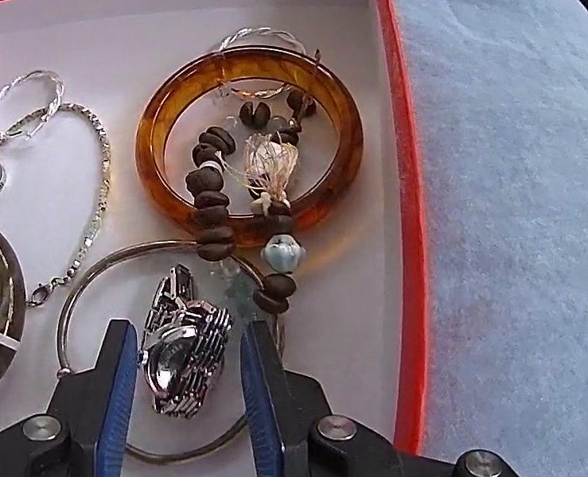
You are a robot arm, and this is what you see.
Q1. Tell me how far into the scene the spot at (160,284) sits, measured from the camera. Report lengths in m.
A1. approximately 0.142 metres

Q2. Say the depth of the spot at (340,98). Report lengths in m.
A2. approximately 0.157 metres

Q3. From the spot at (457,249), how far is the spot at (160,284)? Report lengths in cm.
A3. approximately 9.0 centimetres

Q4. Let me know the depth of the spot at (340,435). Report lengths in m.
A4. approximately 0.081 metres

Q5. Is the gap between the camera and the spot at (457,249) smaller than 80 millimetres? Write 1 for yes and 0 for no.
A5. 0

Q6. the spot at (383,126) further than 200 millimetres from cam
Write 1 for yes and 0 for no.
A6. 0

